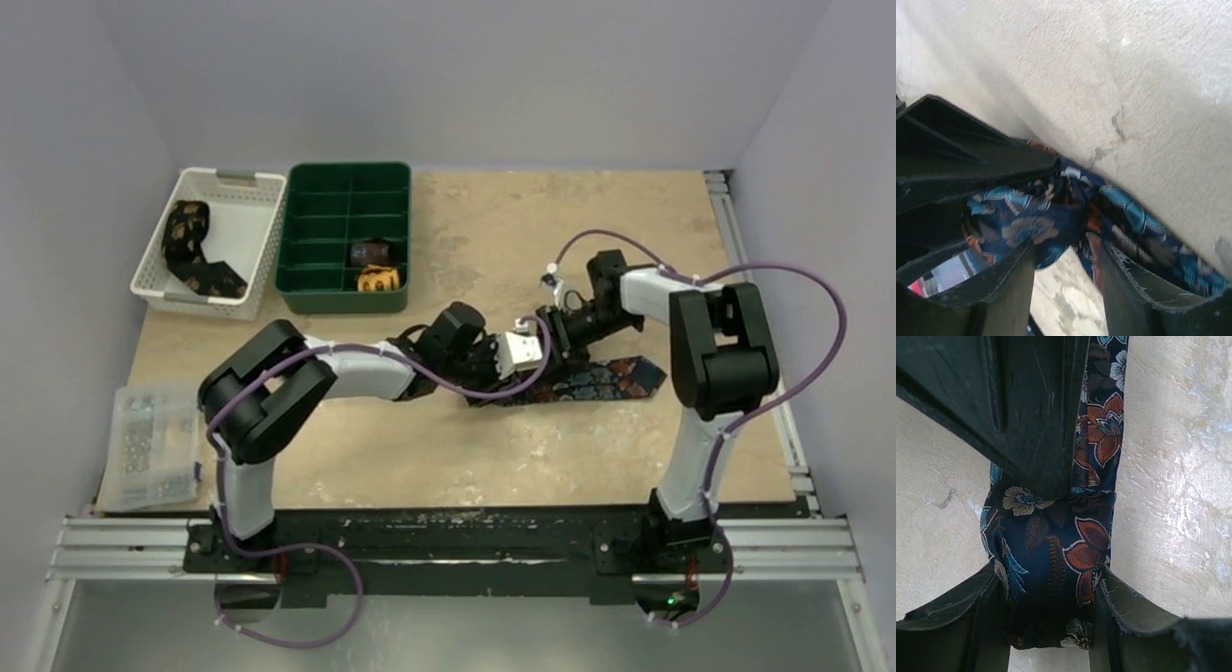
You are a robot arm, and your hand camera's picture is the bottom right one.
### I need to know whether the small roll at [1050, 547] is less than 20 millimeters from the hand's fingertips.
No

